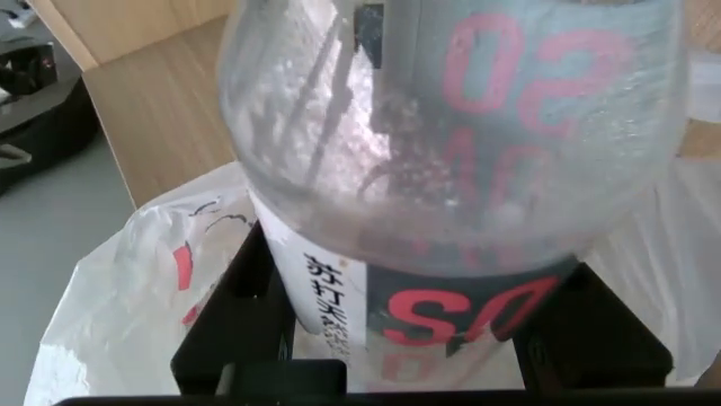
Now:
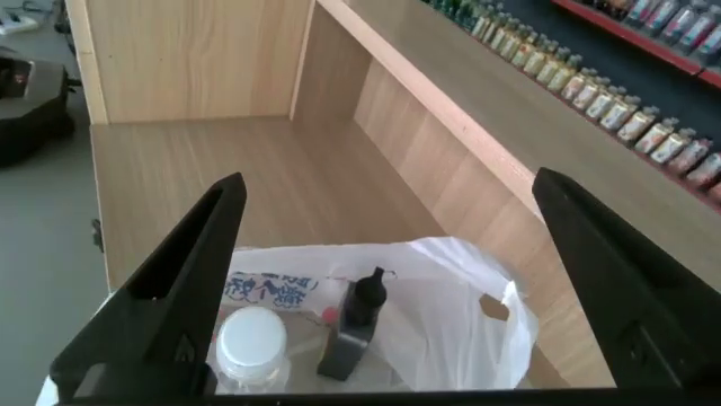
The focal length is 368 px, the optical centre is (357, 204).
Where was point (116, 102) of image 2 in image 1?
[92, 31]
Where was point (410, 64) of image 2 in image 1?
out of view
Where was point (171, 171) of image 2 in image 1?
[182, 96]
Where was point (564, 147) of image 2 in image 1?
out of view
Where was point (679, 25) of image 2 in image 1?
out of view
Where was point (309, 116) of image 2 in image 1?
out of view
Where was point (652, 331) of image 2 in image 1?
on the gripper
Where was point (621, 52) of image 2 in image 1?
out of view
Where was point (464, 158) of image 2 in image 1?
out of view
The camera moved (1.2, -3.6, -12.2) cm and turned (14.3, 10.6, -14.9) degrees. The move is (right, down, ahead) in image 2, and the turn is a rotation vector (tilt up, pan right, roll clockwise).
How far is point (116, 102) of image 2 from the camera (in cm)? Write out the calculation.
Same point in image 1: (92, 31)
Lens distortion: small
With the camera's turn undone = (92, 31) rotated by (-14.3, -10.6, 14.9) degrees = (59, 45)
Shift in x = 59 - 116 = -57 px
Pixels from centre = 59 - 357 = -298 px
Depth = (focal length * move right - pixels from centre * move ahead) / shift = (368 * 1.2 - (-298) * (-12.2)) / (-57) = (441.6 - 3635.6) / (-57) = -3194 / (-57) = 56.0 cm
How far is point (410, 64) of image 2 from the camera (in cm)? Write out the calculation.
Same point in image 1: out of view, so can't triangulate
Depth by eye ~ 38.1 cm
